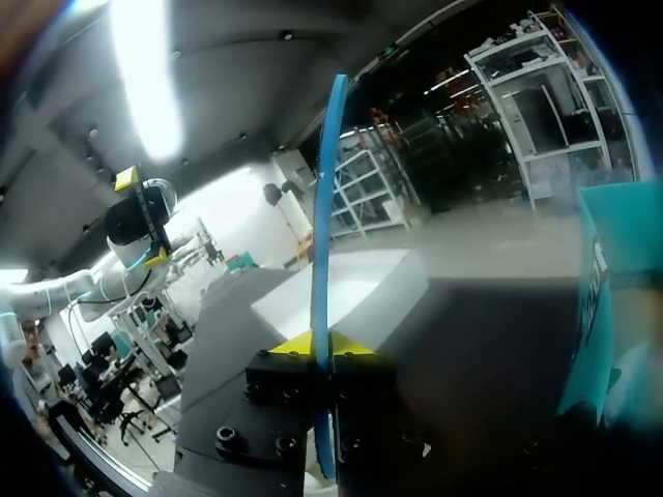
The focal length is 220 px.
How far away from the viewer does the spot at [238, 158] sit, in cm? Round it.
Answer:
approximately 448 centimeters
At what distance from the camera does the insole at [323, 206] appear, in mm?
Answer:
approximately 88 millimeters
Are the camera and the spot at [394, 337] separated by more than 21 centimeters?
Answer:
yes
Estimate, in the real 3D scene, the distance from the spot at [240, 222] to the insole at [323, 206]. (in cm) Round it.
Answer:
approximately 478 centimeters
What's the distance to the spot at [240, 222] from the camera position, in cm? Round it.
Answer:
approximately 447 centimeters
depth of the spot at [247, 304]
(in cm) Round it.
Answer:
approximately 103 centimeters
